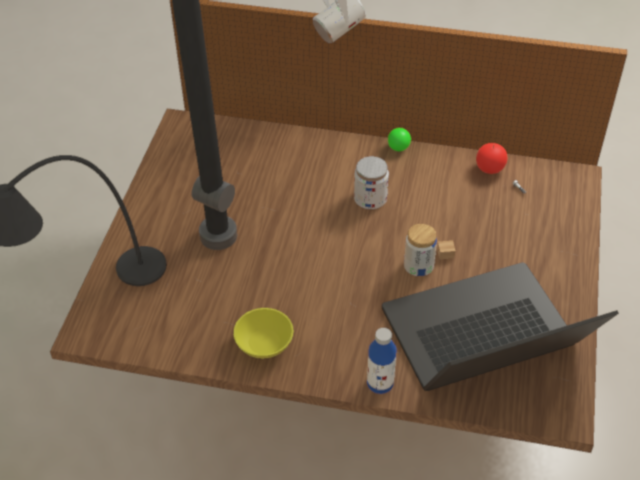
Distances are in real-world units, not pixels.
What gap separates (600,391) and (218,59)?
136.5 centimetres

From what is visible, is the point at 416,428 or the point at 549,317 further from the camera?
the point at 416,428

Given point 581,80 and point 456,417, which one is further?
point 581,80

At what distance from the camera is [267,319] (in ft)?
6.920

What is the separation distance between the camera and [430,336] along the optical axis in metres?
2.082

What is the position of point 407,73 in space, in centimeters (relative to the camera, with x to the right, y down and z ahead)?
(22.2, -42.3, 254.1)

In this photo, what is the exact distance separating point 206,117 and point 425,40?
0.714m

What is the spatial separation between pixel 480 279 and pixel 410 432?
634mm

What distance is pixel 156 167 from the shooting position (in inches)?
96.51

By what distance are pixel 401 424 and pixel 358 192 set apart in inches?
27.67

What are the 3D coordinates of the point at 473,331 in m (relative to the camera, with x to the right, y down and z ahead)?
(0.321, 0.191, 2.092)

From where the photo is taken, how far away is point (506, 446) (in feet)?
8.583

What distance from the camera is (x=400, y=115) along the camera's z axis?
8.683 ft

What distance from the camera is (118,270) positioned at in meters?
2.204

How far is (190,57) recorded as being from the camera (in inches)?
73.86

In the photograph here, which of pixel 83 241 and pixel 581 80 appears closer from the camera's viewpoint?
pixel 581 80

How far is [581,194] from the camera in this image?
7.803 feet
